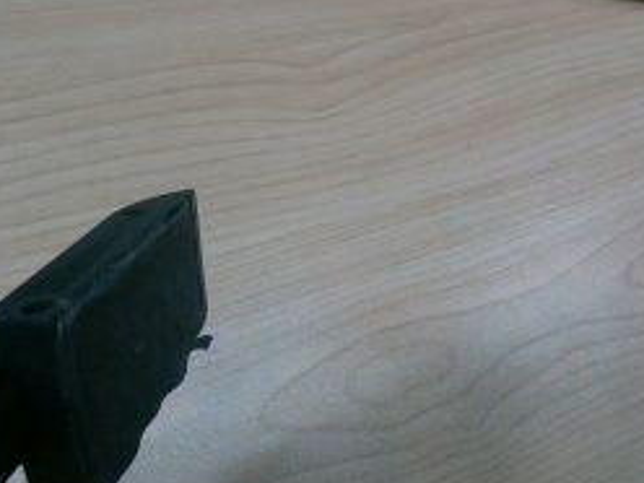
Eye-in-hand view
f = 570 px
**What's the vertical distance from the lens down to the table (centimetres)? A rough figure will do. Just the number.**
12

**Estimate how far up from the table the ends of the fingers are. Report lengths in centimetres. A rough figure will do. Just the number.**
3

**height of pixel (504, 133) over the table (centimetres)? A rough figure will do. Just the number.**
0

